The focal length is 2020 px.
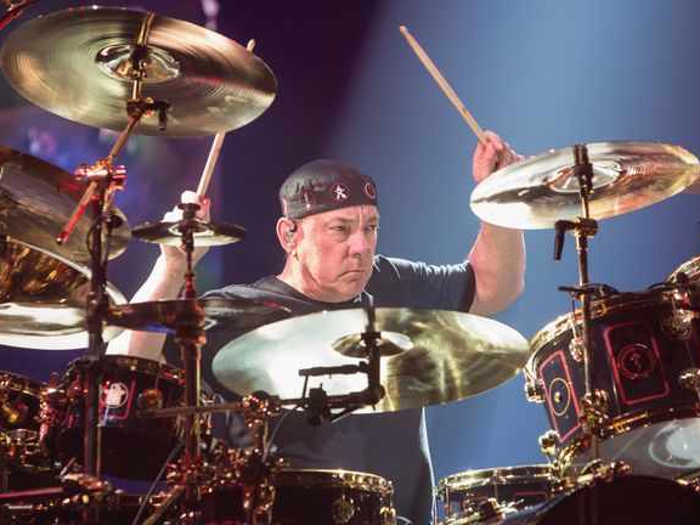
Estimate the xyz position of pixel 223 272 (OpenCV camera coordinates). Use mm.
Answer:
(-596, 48, 9488)

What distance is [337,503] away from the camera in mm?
5539

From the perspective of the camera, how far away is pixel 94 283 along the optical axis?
499 cm

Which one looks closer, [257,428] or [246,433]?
[257,428]

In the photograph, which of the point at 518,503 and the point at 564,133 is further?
the point at 564,133

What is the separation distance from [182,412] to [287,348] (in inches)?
30.7

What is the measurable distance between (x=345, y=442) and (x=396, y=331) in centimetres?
220

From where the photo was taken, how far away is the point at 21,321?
6584 mm

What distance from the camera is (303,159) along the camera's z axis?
9.85 meters

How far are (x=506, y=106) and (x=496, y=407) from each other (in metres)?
1.54

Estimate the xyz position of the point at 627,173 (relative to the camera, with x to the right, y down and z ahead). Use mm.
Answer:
(886, -285, 6448)

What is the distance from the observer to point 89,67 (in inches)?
231

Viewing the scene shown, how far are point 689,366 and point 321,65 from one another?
446 cm

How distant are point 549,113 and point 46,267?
520 centimetres

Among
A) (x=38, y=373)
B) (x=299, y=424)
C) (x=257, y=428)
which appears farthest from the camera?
(x=38, y=373)

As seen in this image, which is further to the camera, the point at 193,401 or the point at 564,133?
the point at 564,133

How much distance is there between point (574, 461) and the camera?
619cm

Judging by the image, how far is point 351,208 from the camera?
321 inches

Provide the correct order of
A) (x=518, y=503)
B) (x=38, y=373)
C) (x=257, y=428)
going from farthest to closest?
(x=38, y=373)
(x=518, y=503)
(x=257, y=428)

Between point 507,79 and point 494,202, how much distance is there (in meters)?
3.75

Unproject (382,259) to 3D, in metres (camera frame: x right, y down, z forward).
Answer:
(0.14, -0.01, 8.87)

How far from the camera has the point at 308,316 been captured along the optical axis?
506 centimetres

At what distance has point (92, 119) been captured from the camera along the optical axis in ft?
20.6
